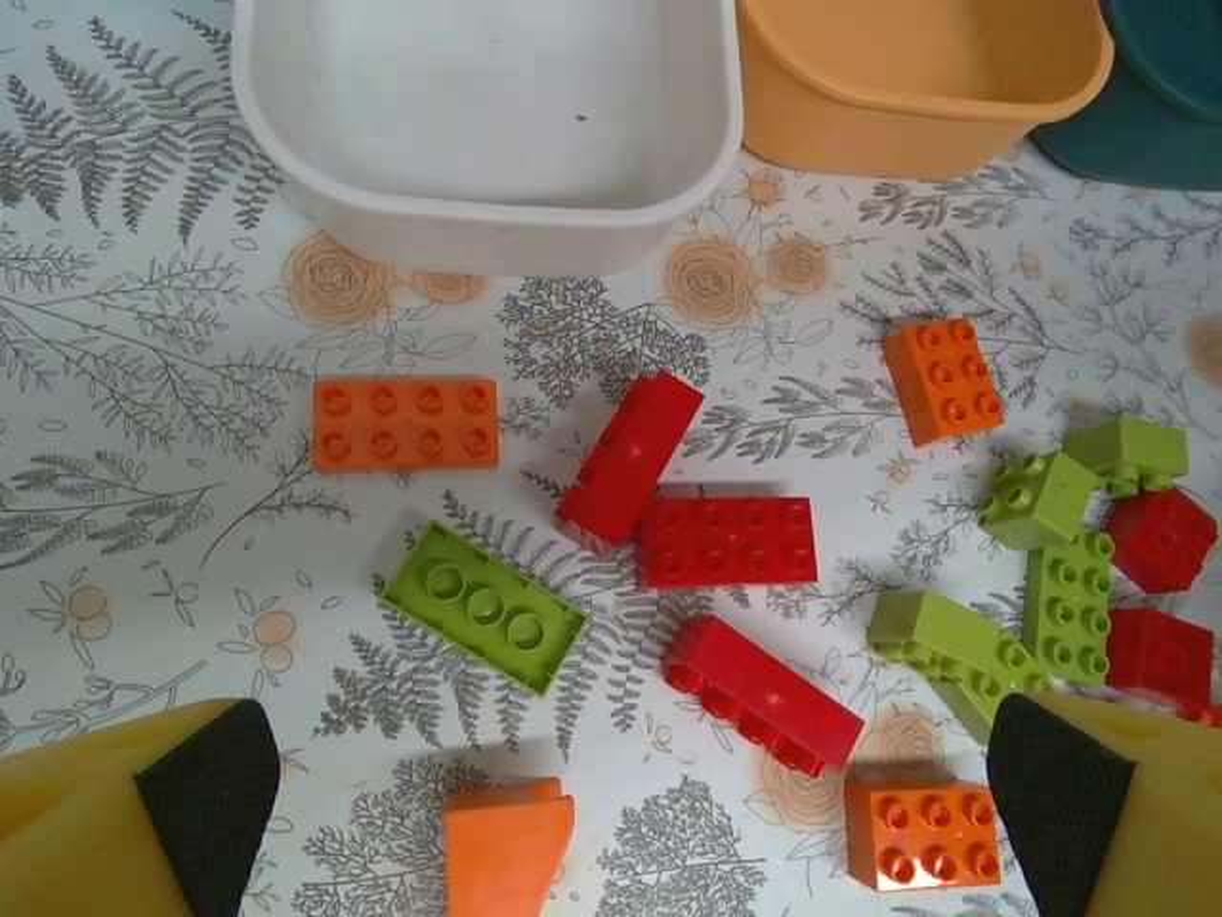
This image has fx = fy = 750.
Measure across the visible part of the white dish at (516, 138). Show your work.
True size: about 15.1 cm
Edge pixels: (256, 137), (739, 137)
Size in the image = 739 - 256 = 483 px
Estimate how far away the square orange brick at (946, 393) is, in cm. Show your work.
True size: about 4.6 cm
Edge pixels: (925, 325), (960, 435)
Size in the image = sqrt((960 - 925)^2 + (435 - 325)^2) = 115 px
Distance = focal length * true size / size in the image = 750 * 4.6 / 115 = 30.0 cm
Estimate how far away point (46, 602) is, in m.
0.234
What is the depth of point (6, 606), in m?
0.232
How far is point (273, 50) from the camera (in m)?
0.253
